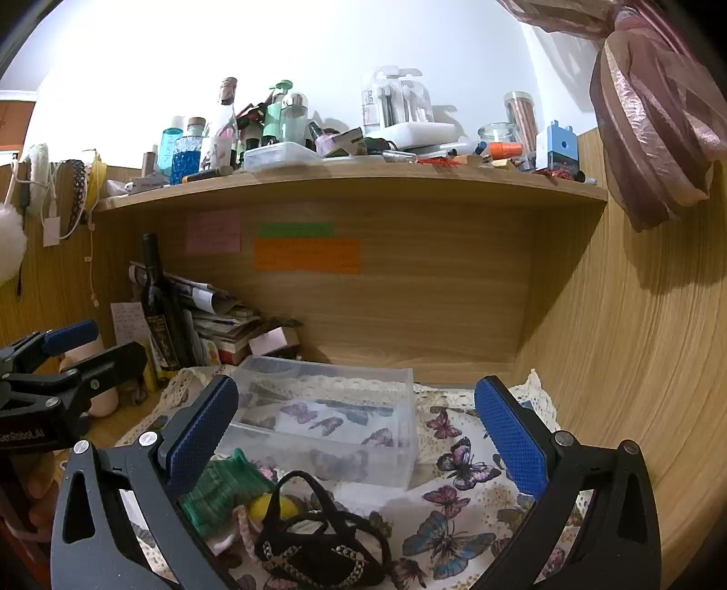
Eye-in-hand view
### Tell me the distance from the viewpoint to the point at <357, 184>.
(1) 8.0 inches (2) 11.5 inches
(2)

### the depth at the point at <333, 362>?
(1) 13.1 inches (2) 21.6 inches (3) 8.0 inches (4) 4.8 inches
(2)

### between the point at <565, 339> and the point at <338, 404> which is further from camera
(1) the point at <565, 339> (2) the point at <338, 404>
(2)

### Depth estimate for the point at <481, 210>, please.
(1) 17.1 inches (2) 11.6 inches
(1)

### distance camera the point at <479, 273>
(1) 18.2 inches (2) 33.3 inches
(1)

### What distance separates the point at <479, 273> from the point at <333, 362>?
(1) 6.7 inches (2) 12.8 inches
(2)

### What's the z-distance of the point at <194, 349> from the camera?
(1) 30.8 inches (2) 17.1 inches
(2)

